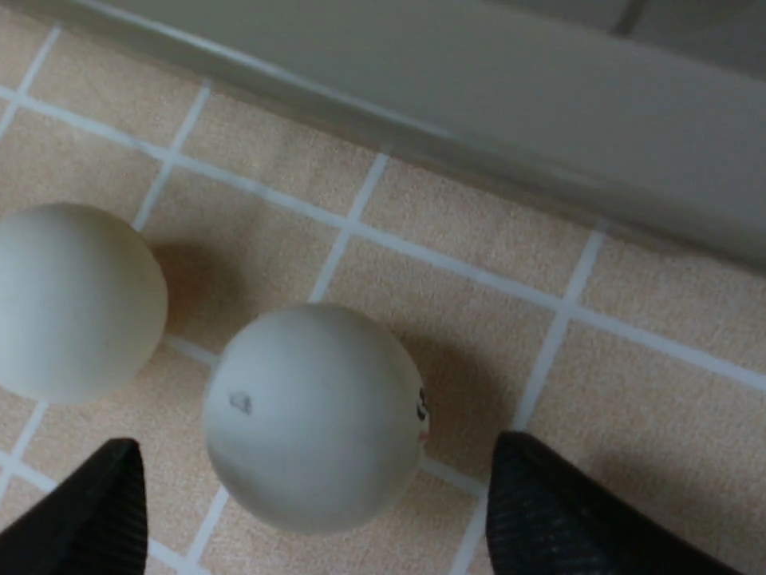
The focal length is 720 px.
### If the photo is cropped starting at the lower edge, would the plain ball at (60, 302) be removed before the marked ball at (315, 414)?
No

### Shifting my gaze from the marked ball at (315, 414) to the plain ball at (60, 302) in this shot, do my eyes move left or right?
Left

### Sweeping the marked ball at (315, 414) away from the plain ball at (60, 302) means moving it which way in the image, left or right?
Right

### If the photo is cropped starting at the lower edge, would the marked ball at (315, 414) be removed before the plain ball at (60, 302)?
Yes

